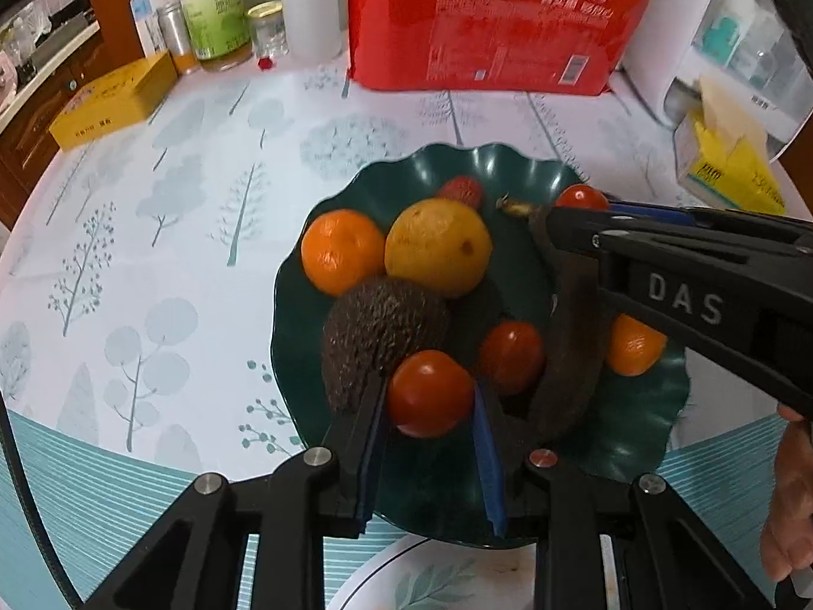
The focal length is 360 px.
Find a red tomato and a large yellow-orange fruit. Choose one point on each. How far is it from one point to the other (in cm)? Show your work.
Red tomato: pixel (430, 393), depth ≈ 11.0 cm
Large yellow-orange fruit: pixel (438, 244), depth ≈ 16.7 cm
Difference across the image ≈ 5.4 cm
Depth difference = 16.7 − 11.0 = 5.7 cm
Total distance = √(difference across the image² + depth difference²) = √(5.4² + 5.7²) = 7.9 cm
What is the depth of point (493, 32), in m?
0.246
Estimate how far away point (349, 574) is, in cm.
14.1
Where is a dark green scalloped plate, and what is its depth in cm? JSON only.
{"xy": [485, 168], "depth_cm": 23.7}
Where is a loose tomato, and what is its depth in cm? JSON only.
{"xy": [512, 354], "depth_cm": 16.3}
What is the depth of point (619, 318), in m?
0.176
